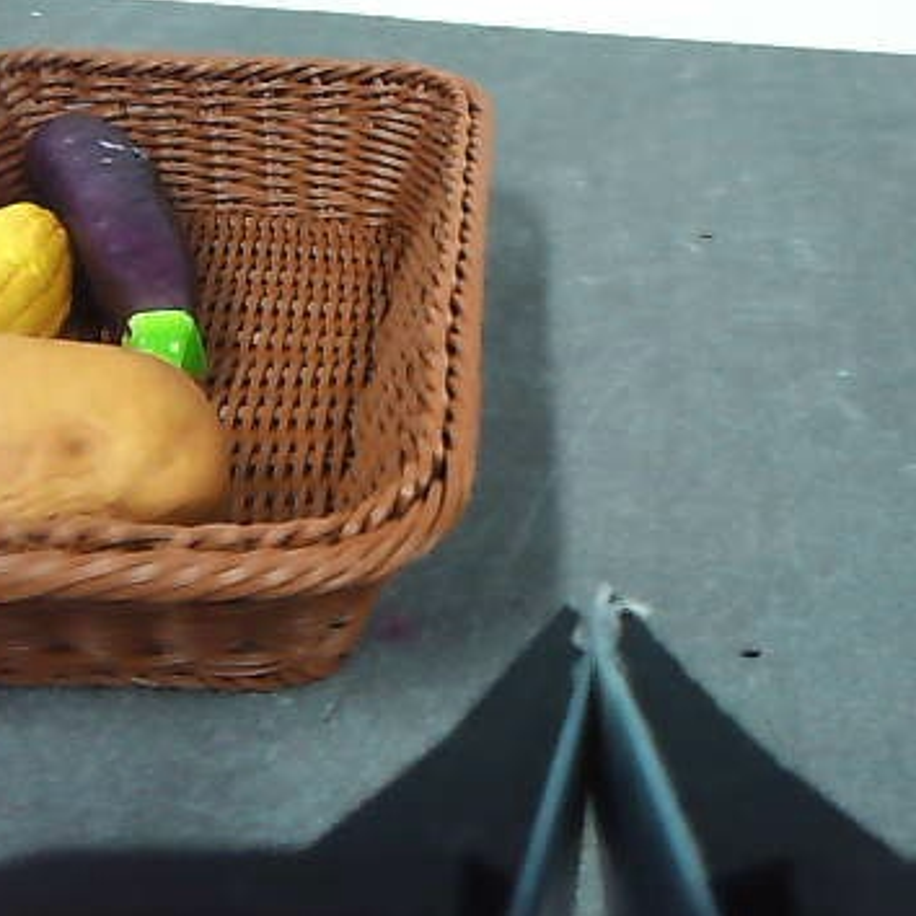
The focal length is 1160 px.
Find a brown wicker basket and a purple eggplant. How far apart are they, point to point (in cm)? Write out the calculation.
Brown wicker basket: pixel (324, 182), depth ≈ 44.9 cm
Purple eggplant: pixel (89, 174), depth ≈ 37.4 cm
Gap across the image ≈ 5.8 cm
Depth gap = 44.9 - 37.4 = 7.5 cm
Total distance = sqrt(gap across the image^2 + depth gap^2) = sqrt(5.8^2 + 7.5^2) = 9.5 cm
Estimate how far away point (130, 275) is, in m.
0.340
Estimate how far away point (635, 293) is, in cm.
44.9
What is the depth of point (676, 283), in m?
0.457
